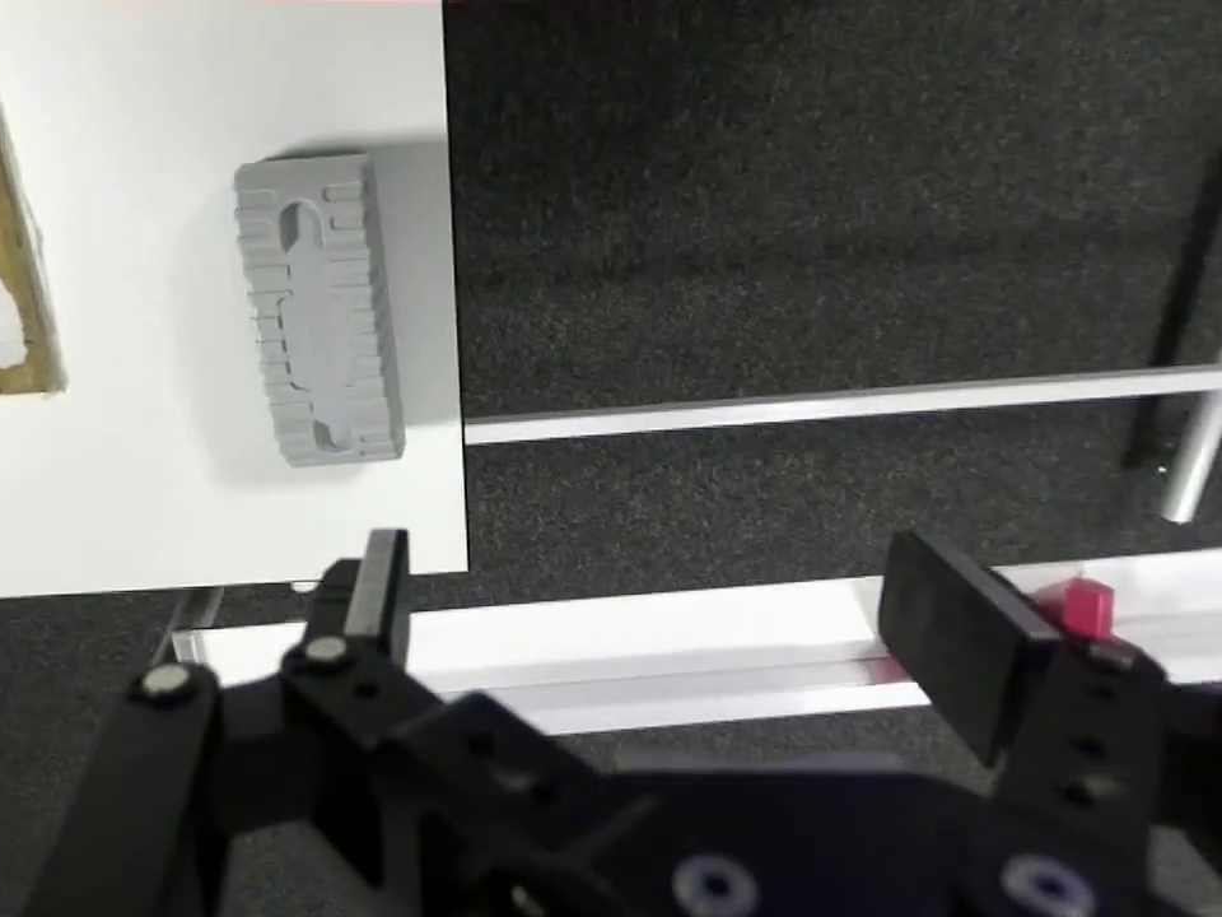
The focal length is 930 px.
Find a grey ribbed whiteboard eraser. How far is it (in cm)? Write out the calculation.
Pixel: (311, 227)
Edges: (300, 159), (338, 462)
Span in the image = √((338 − 300)² + (462 − 159)²) = 305 px
Actual span ≈ 13.3 cm
Distance from the camera = focal length × actual span / span in the image = 930 × 13.3 / 305 = 40.6 cm
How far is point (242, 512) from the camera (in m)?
0.49
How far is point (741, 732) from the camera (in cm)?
170.9
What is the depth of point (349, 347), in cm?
39.1
